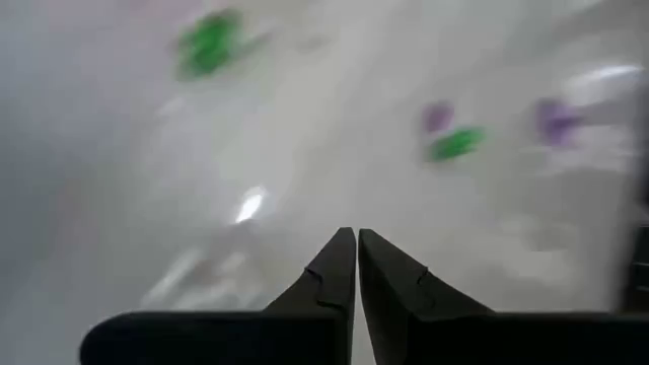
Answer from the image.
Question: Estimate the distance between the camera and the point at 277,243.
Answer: It's 17.1 centimetres away.

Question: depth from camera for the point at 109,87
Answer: Looks like 14.2 centimetres.

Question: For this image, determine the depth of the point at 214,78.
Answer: 16.2 centimetres.

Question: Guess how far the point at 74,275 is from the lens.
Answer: 13.3 centimetres or so.

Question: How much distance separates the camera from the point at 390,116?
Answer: It's about 20.9 centimetres away.

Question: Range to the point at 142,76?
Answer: 14.8 centimetres.

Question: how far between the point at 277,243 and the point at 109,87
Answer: I get 10.5 centimetres.

